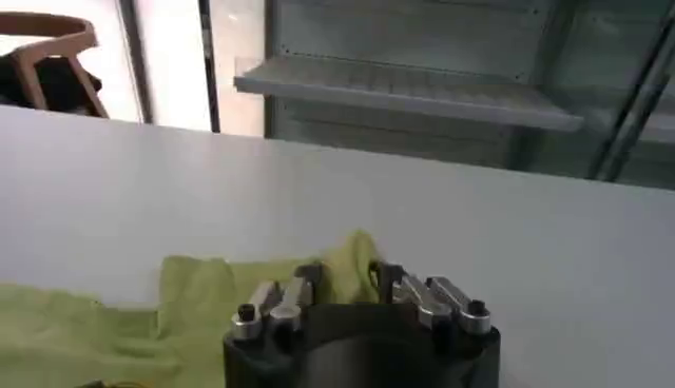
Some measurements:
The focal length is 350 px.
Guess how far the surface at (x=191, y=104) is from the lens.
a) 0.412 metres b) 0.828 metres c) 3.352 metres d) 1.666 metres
d

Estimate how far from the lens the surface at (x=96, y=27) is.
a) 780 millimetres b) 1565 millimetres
b

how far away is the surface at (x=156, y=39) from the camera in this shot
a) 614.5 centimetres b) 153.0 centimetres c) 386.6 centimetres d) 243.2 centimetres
b

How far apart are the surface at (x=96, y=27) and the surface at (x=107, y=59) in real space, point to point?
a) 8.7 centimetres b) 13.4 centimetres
b

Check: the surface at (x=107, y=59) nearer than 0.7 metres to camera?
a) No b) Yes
a

